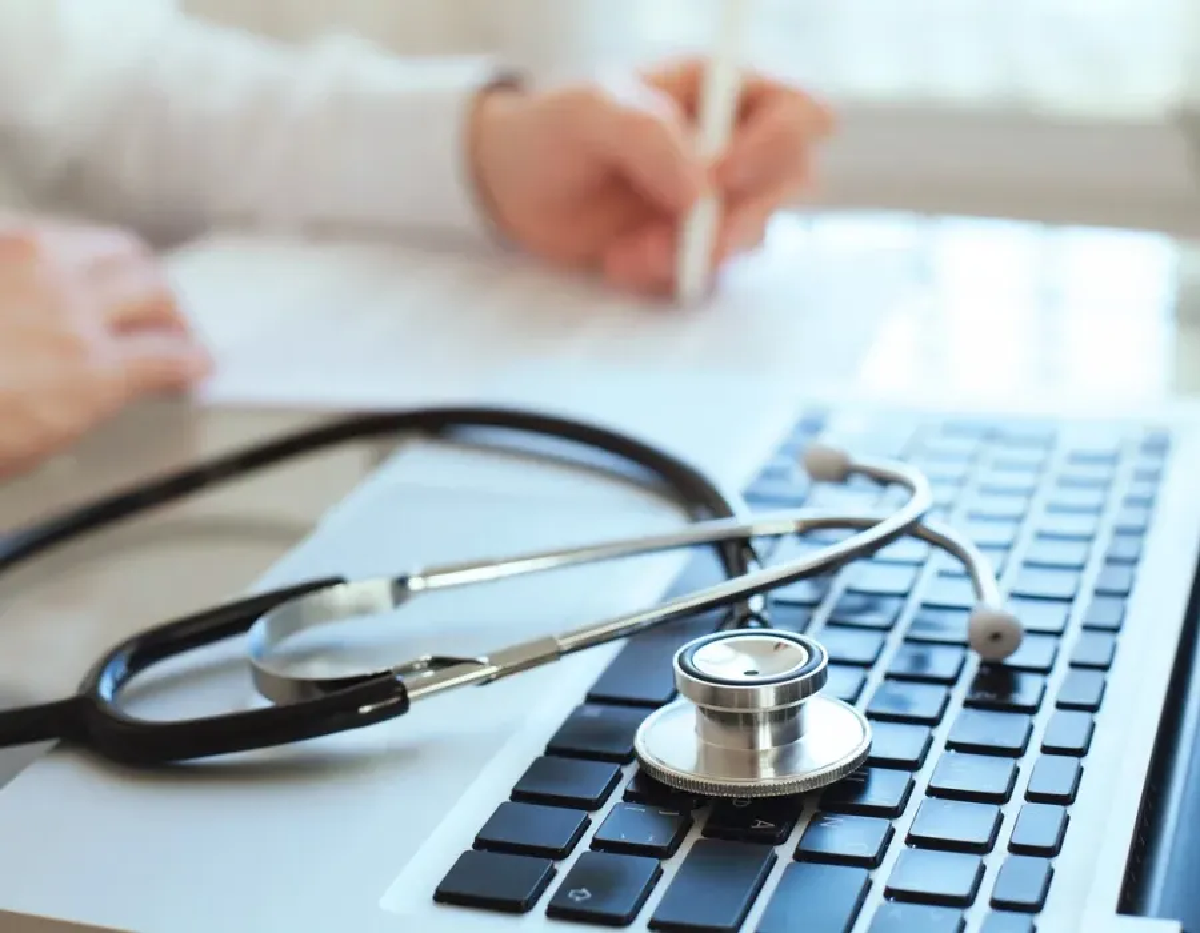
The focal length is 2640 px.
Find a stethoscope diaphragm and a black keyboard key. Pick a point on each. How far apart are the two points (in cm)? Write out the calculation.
Stethoscope diaphragm: at (752, 720), depth ≈ 52.4 cm
Black keyboard key: at (648, 664), depth ≈ 57.1 cm
Offset in the image plane ≈ 2.1 cm
Depth offset = 57.1 - 52.4 = 4.7 cm
Total distance = √(offset in the image plane² + depth offset²) = √(2.1² + 4.7²) = 5.1 cm
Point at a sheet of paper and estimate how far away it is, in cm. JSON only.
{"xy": [507, 317], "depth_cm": 83.4}
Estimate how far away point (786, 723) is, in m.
0.527
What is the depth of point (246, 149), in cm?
95.2
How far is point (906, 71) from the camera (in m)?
1.070
